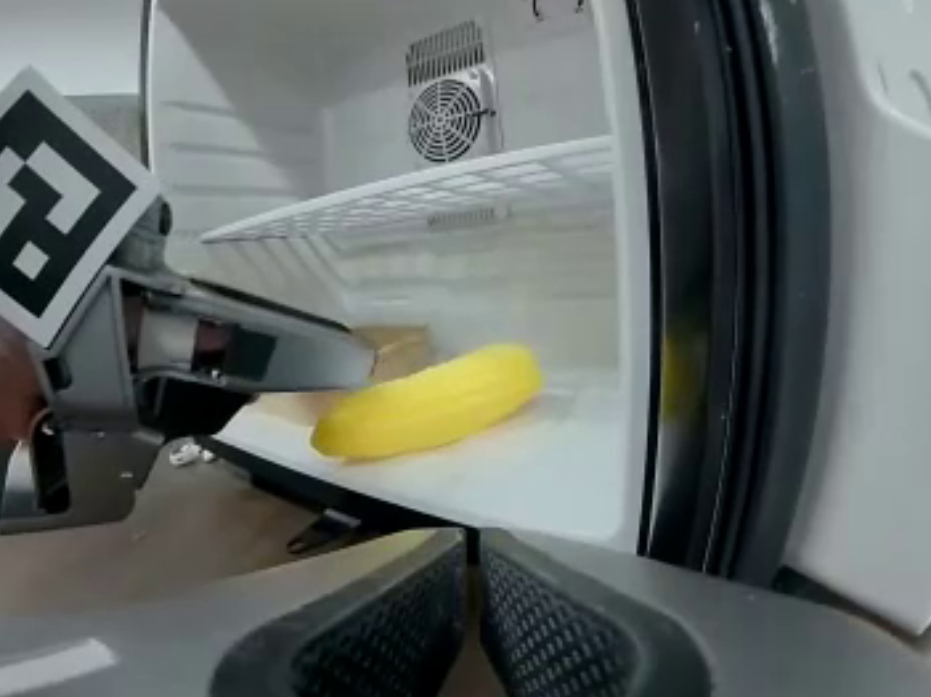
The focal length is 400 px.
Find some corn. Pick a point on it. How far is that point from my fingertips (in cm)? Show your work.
Where the fingertips would meet: pixel (443, 506), depth ~ 10.7 cm
Corn: pixel (431, 398), depth ~ 25.1 cm
Forward = object depth - fingertip depth = 25.1 - 10.7 = 14.4 cm
Right of the fingertips ~ -1.7 cm
Down from the fingertips ~ -0.2 cm
Total distance = sqrt(forward**2 + right**2 + down**2) = sqrt(14.4**2 + (-1.7)**2 + (-0.2)**2) = 14.5 cm
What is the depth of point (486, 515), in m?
0.199
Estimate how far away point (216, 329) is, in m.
0.139
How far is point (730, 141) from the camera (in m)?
0.083
